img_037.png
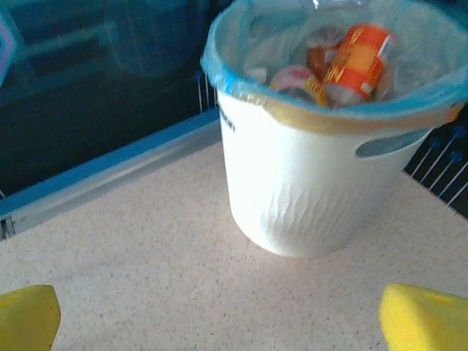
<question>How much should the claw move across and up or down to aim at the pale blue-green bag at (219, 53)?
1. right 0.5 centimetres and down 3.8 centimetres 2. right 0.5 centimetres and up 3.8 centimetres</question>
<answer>2.</answer>
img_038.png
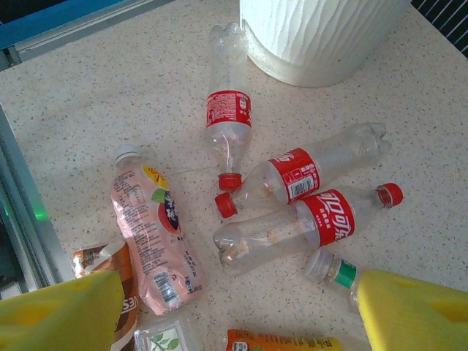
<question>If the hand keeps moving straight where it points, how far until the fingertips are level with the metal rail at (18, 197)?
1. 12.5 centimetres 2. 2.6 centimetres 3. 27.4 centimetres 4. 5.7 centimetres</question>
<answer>3.</answer>
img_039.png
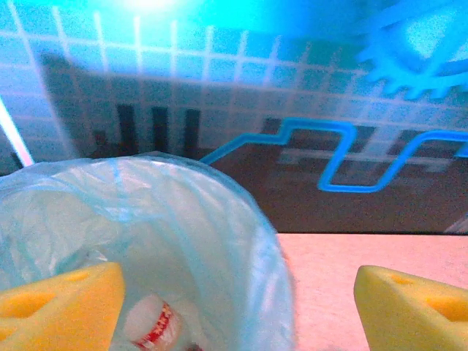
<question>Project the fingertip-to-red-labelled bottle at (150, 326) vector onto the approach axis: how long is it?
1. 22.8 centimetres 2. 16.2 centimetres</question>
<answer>2.</answer>
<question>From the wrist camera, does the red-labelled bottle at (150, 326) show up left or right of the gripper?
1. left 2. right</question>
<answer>1.</answer>
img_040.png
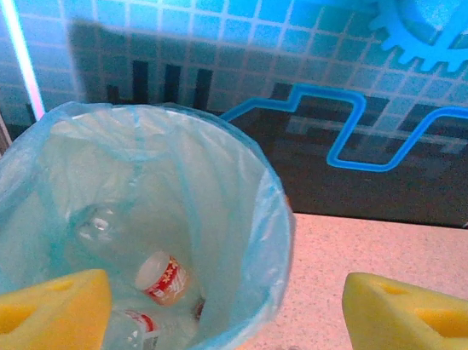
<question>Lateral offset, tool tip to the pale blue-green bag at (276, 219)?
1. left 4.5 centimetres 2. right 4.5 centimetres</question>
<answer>2.</answer>
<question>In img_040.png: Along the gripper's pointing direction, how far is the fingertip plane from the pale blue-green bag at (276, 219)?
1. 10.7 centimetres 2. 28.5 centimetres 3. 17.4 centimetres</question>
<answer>3.</answer>
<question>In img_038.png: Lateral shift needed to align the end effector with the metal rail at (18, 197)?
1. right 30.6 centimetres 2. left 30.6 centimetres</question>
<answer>2.</answer>
